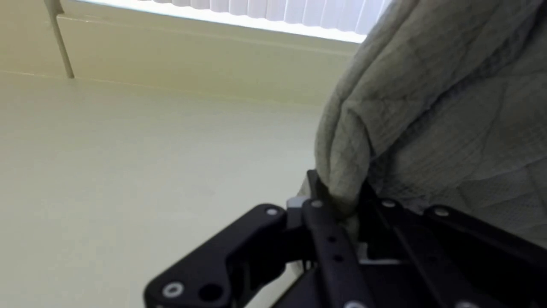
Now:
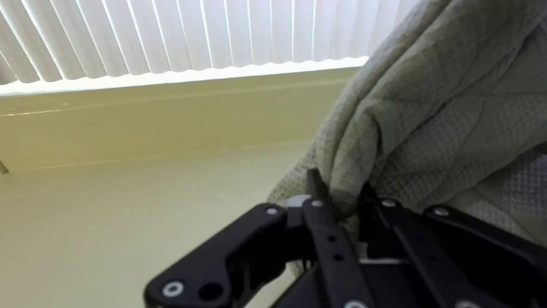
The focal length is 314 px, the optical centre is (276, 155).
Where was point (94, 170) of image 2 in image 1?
[151, 93]
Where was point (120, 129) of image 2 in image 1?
[186, 59]
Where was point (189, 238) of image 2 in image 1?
[238, 162]
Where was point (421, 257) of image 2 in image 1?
on the gripper
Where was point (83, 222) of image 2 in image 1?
[142, 131]
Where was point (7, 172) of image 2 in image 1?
[72, 77]
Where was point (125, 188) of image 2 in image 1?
[180, 113]
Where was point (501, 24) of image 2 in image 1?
moved
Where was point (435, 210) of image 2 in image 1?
on the gripper
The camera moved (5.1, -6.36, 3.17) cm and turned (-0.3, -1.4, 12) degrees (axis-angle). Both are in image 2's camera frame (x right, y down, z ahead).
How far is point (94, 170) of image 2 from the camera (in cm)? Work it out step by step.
Match in image 1: (151, 93)
Lens distortion: small
Without the rotation = (151, 93) rotated by (0.3, 1.4, -12) degrees = (149, 118)
Parallax in x = 149 − 94 = 55 px
Pixels from centre = 149 − 276 = -127 px
Depth = (focal length × move right − pixels from centre × move ahead) ÷ parallax = (314 × 5.1 − (-127) × 3.17) ÷ 55 = (1601.4 − (-402.59)) ÷ 55 = 2003.99 ÷ 55 = 36.4 cm
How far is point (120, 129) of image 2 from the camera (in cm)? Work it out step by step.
Match in image 1: (186, 59)
Lens distortion: small
Without the rotation = (186, 59) rotated by (0.3, 1.4, -12) degrees = (176, 78)
Parallax in x = 176 − 120 = 56 px
Pixels from centre = 176 − 276 = -100 px
Depth = (focal length × move right − pixels from centre × move ahead) ÷ parallax = (314 × 5.1 − (-100) × 3.17) ÷ 56 = (1601.4 − (-317)) ÷ 56 = 1918.4 ÷ 56 = 34.3 cm
